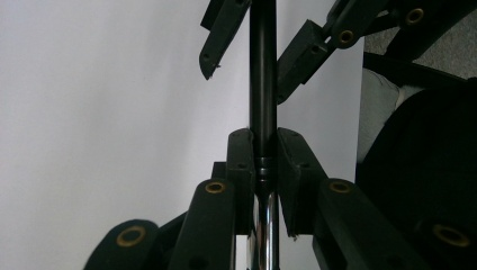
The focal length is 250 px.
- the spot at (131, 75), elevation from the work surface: 0 mm
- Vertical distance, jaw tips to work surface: 96 mm
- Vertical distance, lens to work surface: 209 mm
